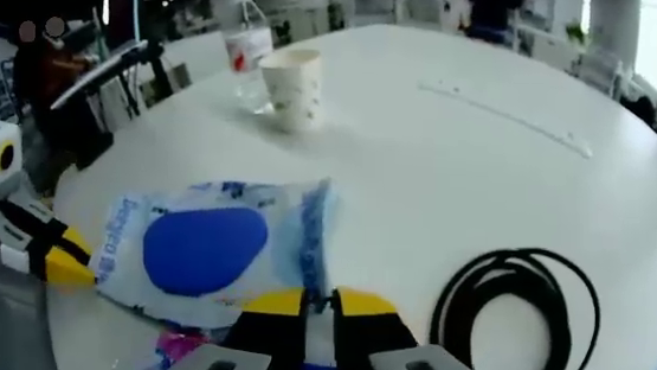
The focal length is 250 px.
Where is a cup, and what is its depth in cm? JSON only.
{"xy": [291, 72], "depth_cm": 22.3}
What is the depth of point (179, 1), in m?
3.556
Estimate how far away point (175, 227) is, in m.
0.177
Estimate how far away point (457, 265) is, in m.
0.137
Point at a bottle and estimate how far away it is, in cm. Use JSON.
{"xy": [244, 25], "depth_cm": 25.0}
